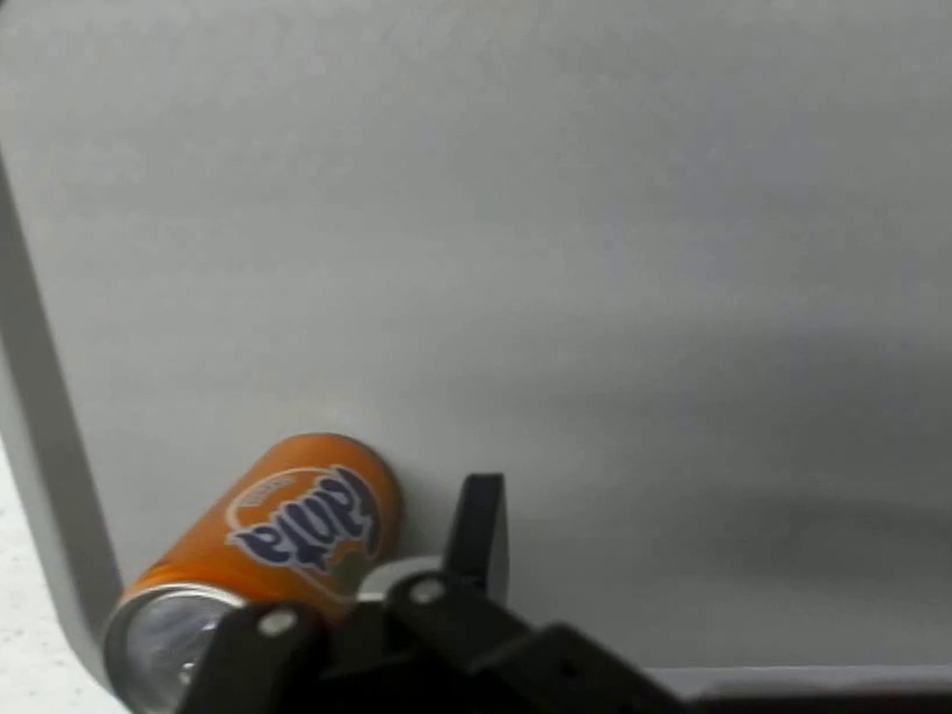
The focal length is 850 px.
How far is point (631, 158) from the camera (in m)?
0.28
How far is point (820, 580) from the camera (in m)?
0.33
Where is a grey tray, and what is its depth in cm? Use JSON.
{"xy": [719, 262], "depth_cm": 28.6}
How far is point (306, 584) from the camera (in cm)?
24.0
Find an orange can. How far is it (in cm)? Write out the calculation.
Location: (291, 537)
Edge pixels: (129, 707), (380, 459)
Apparent size = √((380 - 129)² + (707 - 459)²) = 353 px
True size ≈ 11.2 cm
Distance = focal length × true size / apparent size = 850 × 11.2 / 353 = 27.0 cm
